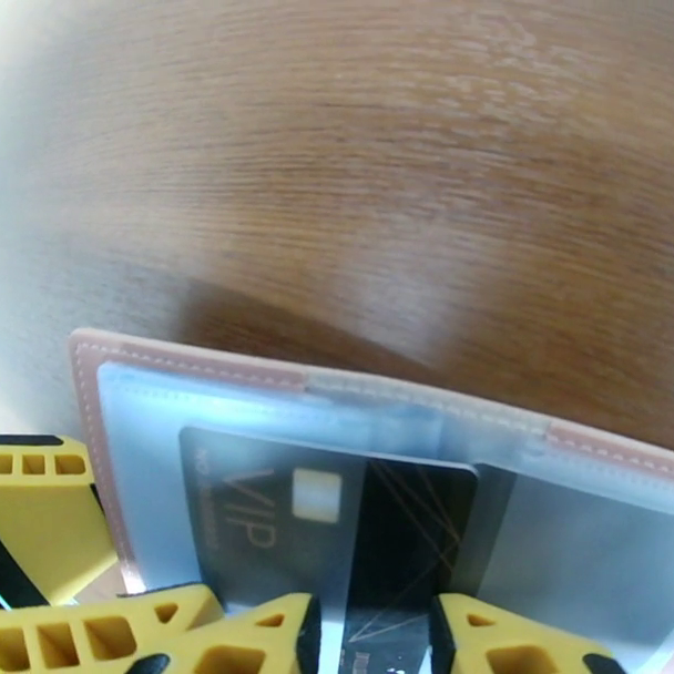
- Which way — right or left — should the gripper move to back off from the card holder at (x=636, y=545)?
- left
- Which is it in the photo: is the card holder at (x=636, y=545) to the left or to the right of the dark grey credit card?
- right
